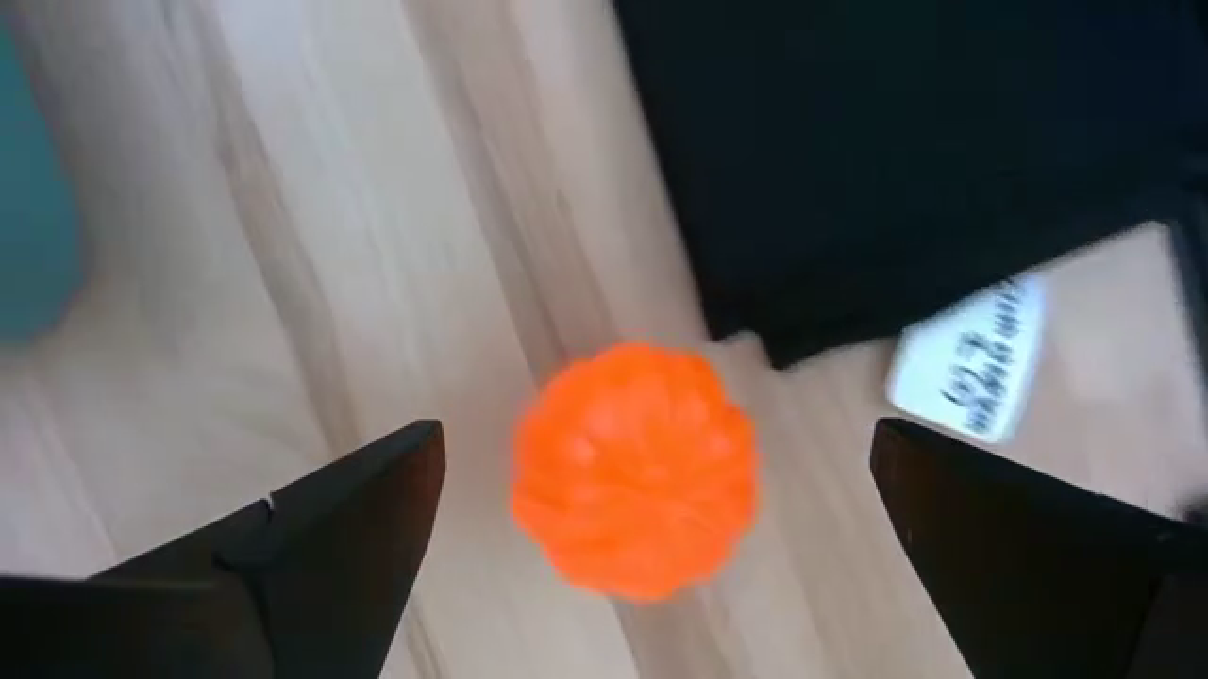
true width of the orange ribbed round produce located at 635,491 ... 4.6 cm
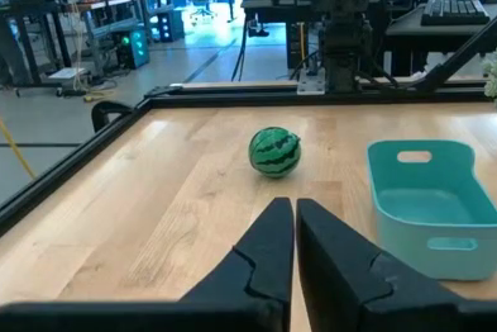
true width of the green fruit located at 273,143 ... 5.8 cm
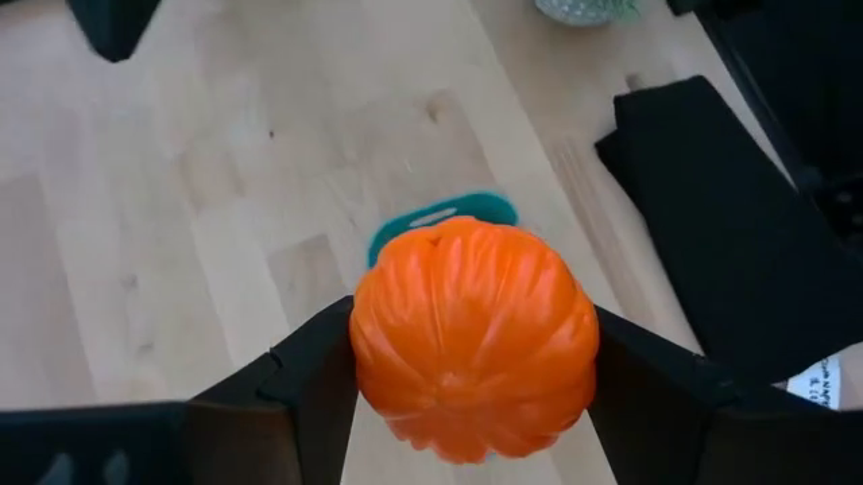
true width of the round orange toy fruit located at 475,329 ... 4.6 cm
